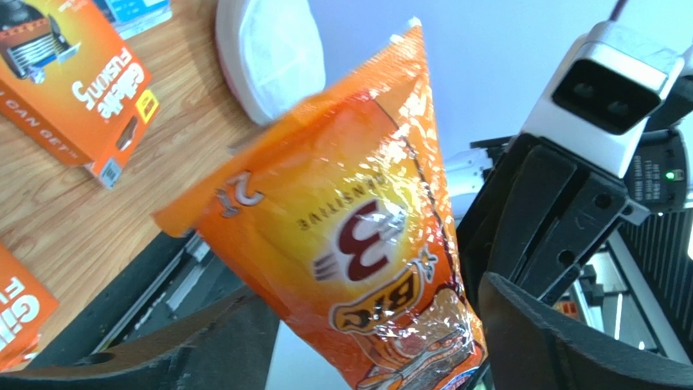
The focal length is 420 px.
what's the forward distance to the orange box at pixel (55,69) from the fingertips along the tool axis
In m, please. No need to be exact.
about 0.16 meters
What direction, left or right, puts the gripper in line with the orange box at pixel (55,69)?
left
